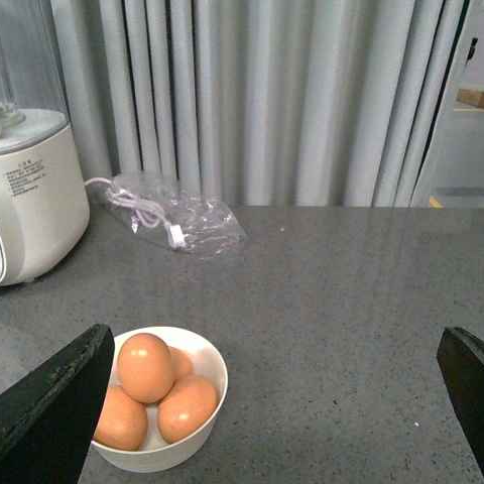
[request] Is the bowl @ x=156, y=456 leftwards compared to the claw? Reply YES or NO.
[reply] YES
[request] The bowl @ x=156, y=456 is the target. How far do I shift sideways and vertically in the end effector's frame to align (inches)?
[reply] It's 2 in left and 7 in down in the gripper's frame.
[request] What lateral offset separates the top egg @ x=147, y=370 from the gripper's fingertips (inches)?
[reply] From here, 3 in left.
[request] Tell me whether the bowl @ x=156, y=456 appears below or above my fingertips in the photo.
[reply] In the photo, the bowl @ x=156, y=456 is below the fingertips.
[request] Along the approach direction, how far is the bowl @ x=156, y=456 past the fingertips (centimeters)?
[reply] It's 8 cm.
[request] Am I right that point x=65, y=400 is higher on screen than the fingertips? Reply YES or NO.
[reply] NO.
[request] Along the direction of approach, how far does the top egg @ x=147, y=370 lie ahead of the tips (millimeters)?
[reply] 123 mm or so.
